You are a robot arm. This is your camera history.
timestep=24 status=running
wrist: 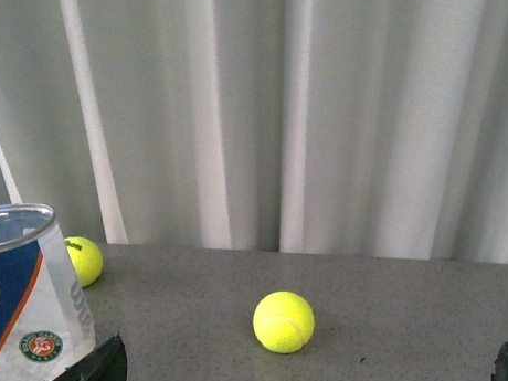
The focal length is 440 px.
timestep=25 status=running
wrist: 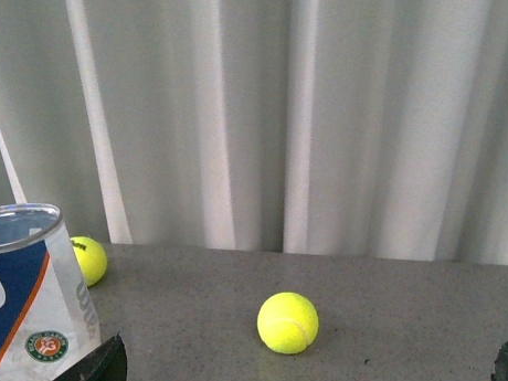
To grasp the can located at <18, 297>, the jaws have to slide left.
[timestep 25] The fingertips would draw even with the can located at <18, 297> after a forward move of 6.5 in.
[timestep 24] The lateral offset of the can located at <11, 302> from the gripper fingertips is 7.2 in left.
